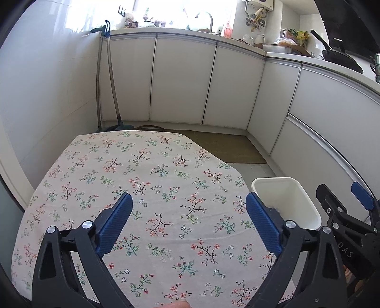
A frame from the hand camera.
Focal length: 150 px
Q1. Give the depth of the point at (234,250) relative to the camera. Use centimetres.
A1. 23.2cm

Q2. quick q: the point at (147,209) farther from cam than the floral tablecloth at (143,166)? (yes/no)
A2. No

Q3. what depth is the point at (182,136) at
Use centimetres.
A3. 55.3cm

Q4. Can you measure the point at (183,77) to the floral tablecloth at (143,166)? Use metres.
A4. 0.752m

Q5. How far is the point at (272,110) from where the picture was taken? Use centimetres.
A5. 84.6cm

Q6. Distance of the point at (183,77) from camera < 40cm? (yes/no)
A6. No

